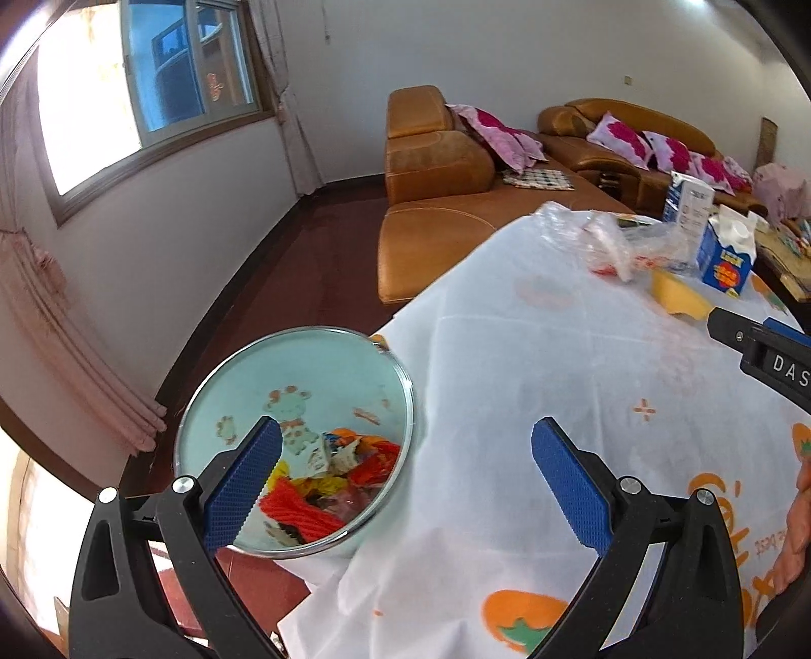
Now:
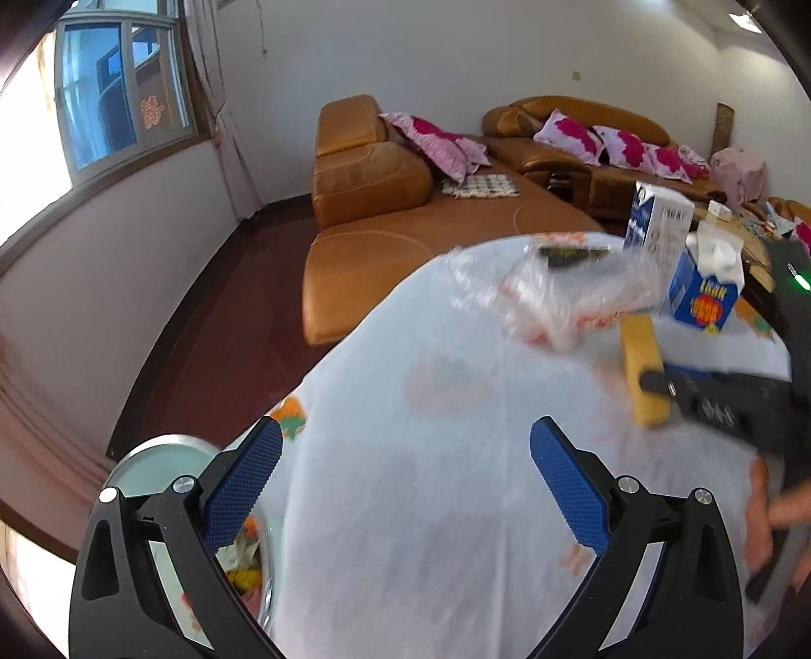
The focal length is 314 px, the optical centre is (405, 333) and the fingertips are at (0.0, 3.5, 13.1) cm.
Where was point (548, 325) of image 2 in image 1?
[616, 257]
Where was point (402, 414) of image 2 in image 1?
[516, 303]
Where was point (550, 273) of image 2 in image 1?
[616, 224]
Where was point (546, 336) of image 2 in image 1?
[613, 266]
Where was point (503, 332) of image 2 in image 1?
[578, 265]
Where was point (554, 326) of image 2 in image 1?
[620, 258]
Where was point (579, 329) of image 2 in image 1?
[635, 265]
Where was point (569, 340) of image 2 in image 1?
[629, 272]
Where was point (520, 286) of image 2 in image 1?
[598, 228]
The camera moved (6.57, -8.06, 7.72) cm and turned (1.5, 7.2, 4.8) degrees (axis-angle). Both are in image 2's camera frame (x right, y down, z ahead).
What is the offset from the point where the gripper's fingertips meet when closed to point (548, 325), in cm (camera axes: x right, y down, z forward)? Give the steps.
Match in image 1: (616, 257)
Lens distortion: too large to triangulate
Depth by eye ≈ 21.7 cm
Right of the camera ≈ 10.6 cm
Down from the camera ≈ -0.6 cm
Offset = (right, down, depth) − fingertips = (10.6, -0.6, 21.7) − (0.0, 3.5, 13.1) = (10.6, -4.1, 8.6) cm
Between the fingers? no
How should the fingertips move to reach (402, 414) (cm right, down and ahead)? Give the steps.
Match in image 1: (516, 303)
Lens distortion: small
With the camera's turn undone = (516, 303) rotated by (-1.5, -7.2, -4.8) degrees = (471, 305)
Shift in y = 305 − 414 = -109 px
Pixels from centre = 305 − 333 = -28 px
Depth = (focal length × move down − pixels from centre × move ahead) ÷ shift = (314 × (-8.06) − (-28) × 7.72) ÷ (-109) = (-2530.84 − (-216.16)) ÷ (-109) = -2314.68 ÷ (-109) = 21.2 cm
Right of the camera ≈ -0.3 cm
Down from the camera ≈ 5.6 cm
Offset = (right, down, depth) − fingertips = (-0.3, 5.6, 21.2) − (0.0, 3.5, 13.1) = (-0.3, 2.1, 8.1) cm
Between the fingers? no
